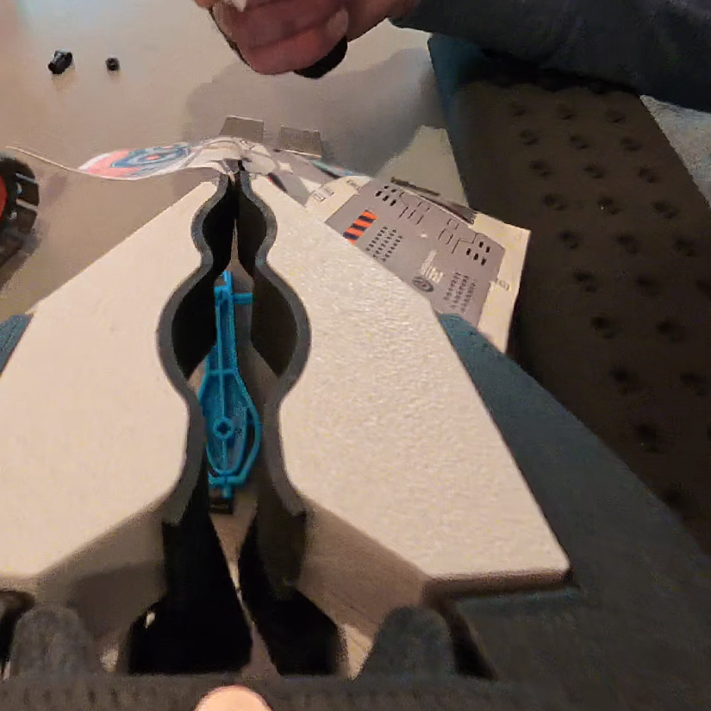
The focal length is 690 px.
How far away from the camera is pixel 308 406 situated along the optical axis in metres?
0.083

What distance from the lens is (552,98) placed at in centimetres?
34.9

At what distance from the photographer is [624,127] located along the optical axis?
343mm

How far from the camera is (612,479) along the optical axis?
3.17 inches

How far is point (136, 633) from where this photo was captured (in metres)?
0.207

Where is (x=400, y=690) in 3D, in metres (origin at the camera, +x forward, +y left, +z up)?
(0.057, -0.002, -0.024)

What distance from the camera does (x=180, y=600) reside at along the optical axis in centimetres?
21.3

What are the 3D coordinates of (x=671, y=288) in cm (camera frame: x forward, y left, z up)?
(28.6, -11.6, 2.9)

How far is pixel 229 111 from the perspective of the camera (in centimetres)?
35.1

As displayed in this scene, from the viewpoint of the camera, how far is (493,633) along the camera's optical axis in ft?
0.216

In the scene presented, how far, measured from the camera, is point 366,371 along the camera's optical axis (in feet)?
0.290
